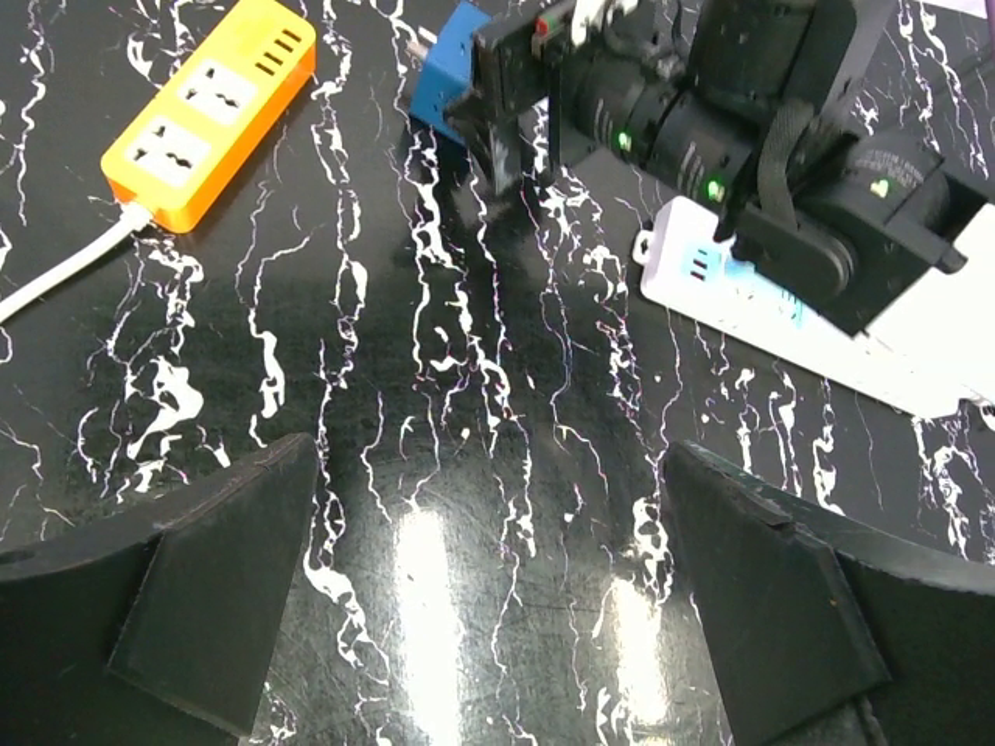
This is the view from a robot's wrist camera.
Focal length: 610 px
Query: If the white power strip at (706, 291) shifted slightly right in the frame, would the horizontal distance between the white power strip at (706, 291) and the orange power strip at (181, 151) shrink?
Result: no
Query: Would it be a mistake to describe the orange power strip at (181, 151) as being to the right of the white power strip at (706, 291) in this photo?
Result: yes
